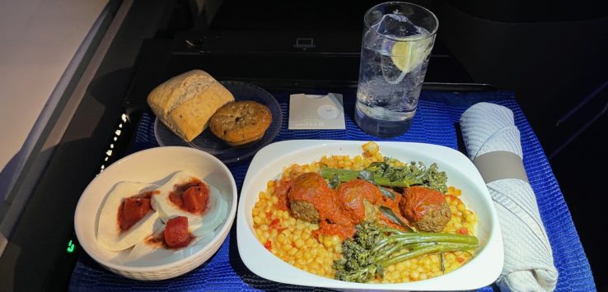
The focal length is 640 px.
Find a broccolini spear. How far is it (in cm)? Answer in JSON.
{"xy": [390, 249], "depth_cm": 53.7}
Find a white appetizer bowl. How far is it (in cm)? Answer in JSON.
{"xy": [155, 174], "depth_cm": 59.5}
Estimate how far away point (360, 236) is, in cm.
54.2
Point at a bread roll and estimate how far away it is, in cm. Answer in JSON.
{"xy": [188, 102], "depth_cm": 63.1}
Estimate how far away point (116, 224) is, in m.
0.549
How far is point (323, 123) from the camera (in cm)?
67.7
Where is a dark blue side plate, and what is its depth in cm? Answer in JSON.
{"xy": [218, 144], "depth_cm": 64.2}
